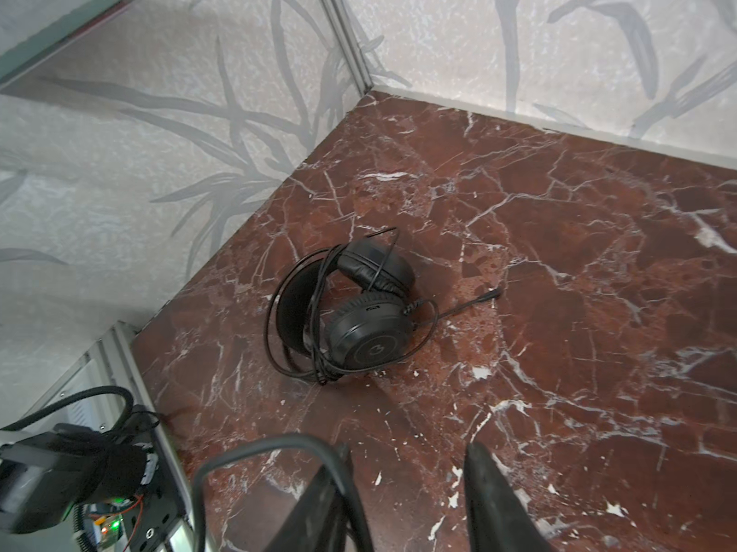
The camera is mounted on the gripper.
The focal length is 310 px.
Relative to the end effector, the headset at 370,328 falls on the left.
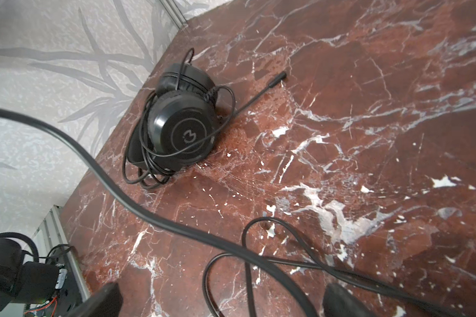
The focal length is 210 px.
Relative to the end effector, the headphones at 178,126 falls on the left.
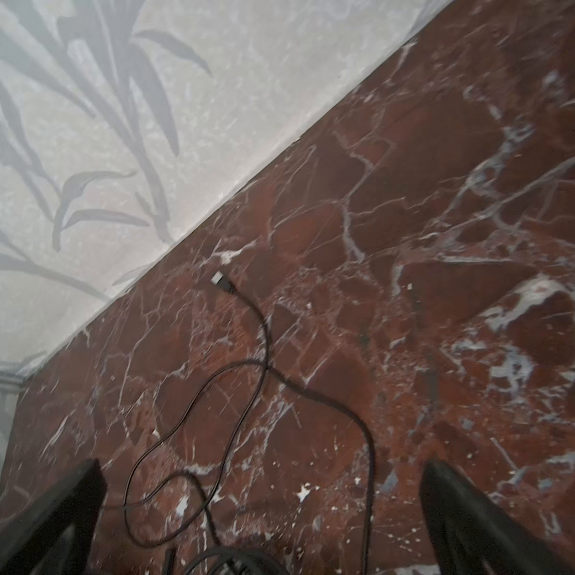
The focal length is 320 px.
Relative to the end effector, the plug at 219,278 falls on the left.
